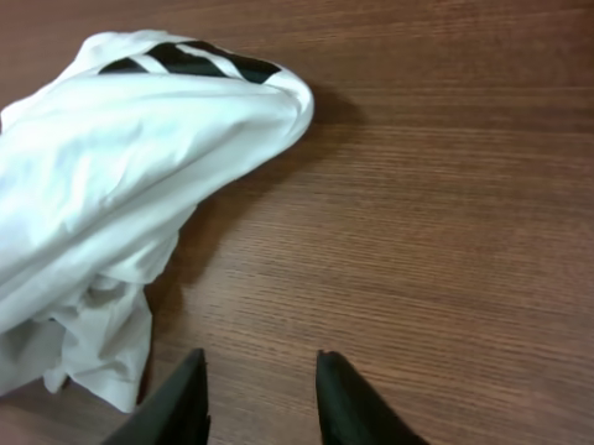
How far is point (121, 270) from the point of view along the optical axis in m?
0.25

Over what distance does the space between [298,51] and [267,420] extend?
23.8cm

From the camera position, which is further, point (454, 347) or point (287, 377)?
point (287, 377)

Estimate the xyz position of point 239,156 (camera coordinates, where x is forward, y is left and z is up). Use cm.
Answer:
(23.4, 3.4, 3.9)

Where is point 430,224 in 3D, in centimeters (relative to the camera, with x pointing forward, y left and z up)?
(23.2, -7.5, -0.1)

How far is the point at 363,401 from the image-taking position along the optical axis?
0.07m

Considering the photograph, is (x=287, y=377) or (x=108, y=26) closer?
(x=287, y=377)

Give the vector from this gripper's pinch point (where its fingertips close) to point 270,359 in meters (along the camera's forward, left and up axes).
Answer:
(0.152, 0.010, -0.050)

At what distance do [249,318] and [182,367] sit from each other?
6.96 inches

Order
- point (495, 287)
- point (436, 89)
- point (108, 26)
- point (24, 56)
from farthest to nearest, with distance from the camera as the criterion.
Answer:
point (24, 56), point (108, 26), point (436, 89), point (495, 287)

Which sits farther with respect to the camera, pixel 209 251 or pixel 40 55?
pixel 40 55

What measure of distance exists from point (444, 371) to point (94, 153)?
0.23 metres

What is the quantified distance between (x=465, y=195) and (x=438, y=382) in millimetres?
103

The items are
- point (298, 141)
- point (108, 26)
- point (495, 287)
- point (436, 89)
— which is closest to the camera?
point (495, 287)

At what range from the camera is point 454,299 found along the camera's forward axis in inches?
8.82

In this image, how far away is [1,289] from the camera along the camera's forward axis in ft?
0.75

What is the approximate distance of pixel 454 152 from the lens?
23.4 centimetres

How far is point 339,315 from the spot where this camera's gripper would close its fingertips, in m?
0.15

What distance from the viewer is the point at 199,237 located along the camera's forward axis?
0.891 ft

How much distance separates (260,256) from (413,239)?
0.09 m

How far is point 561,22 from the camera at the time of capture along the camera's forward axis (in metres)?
0.23

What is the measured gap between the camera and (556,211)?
21.6 centimetres

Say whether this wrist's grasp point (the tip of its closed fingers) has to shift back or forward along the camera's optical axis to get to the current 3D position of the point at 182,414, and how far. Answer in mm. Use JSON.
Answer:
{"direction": "back", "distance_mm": 26}

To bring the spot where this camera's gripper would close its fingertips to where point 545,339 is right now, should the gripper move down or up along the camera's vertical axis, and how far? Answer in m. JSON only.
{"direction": "down", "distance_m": 0.025}

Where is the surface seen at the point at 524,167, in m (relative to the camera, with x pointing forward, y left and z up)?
(0.223, -0.122, 0.030)

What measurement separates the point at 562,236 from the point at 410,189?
79 mm

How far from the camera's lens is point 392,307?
0.760 feet
